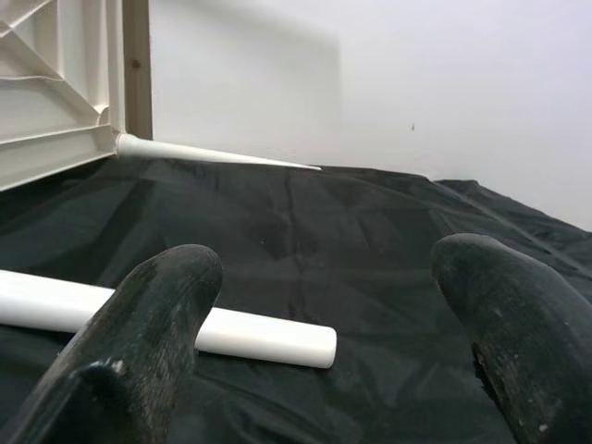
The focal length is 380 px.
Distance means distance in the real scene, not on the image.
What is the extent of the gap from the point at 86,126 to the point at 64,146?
6.7 centimetres

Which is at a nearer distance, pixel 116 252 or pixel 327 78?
pixel 116 252

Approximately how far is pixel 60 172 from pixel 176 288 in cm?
55.4

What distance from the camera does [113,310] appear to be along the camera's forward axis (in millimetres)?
64

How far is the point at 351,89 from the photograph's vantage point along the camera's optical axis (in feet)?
2.422

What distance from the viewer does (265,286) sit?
0.343 metres

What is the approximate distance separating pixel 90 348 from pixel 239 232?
0.361 metres

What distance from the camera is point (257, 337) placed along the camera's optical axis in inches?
9.80

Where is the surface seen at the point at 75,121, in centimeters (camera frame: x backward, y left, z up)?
(-55.7, 32.8, 14.1)

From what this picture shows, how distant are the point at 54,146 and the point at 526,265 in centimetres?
58.5

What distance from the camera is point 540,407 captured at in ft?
0.202

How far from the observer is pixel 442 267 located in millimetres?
95

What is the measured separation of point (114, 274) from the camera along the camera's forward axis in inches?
12.30

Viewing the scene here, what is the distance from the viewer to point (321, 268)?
384 millimetres

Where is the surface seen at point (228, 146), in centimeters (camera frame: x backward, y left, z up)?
(-74.4, 13.4, 13.9)

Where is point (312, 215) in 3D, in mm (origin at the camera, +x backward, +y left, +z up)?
(-483, -20, 3)

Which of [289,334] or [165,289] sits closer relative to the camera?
[165,289]

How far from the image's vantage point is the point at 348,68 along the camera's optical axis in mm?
727

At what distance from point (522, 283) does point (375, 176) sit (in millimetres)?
665

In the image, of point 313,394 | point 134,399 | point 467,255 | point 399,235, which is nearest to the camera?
point 134,399

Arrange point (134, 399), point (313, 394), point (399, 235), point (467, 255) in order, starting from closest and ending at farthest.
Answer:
point (134, 399) < point (467, 255) < point (313, 394) < point (399, 235)

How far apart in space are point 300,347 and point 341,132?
0.576 m

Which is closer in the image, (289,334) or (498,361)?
(498,361)
